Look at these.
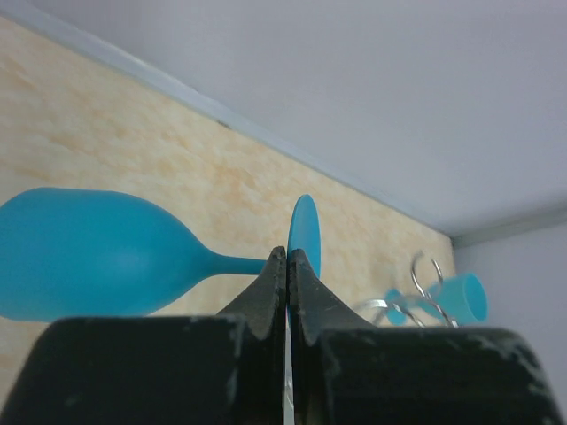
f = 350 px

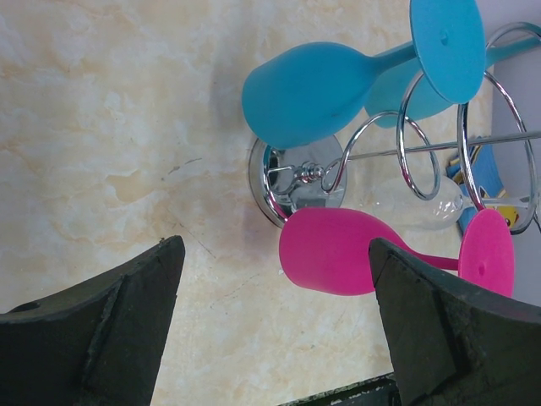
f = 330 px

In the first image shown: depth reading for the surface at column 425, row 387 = 3 cm
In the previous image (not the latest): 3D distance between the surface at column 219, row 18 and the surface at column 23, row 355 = 43 cm
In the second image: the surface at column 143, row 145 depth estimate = 31 cm
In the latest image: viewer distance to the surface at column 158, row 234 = 32 cm
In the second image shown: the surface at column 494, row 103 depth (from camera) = 79 cm
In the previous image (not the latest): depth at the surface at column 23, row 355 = 33 cm
